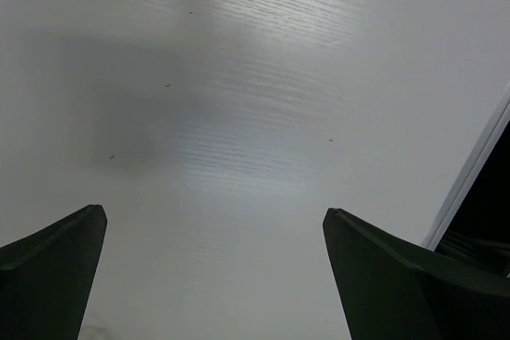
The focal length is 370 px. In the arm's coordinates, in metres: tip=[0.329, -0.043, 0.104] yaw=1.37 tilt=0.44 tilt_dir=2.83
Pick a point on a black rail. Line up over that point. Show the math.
Black rail: at (482, 206)
Where the gripper would land: (204, 124)
Error right in the picture ≈ 0.232 m
Error up in the picture ≈ -0.078 m
Picture right, in the arm's axes = (cos(yaw), sin(yaw)) = (cos(1.37), sin(1.37)) = (0.199, 0.980)
Picture up, in the arm's axes = (-sin(yaw), cos(yaw)) = (-0.980, 0.199)
Move = error right · picture right + error up · picture up = 0.232 · (0.199, 0.980) + (-0.078) · (-0.980, 0.199) = (0.123, 0.212) m
Target = tip + move = (0.329, -0.043) + (0.123, 0.212) = (0.452, 0.169) m
Length of the move = √(0.123² + 0.212²) = 0.245 m
Lined up already (within 0.02 m)? 0.245 ≥ 0.02, so no
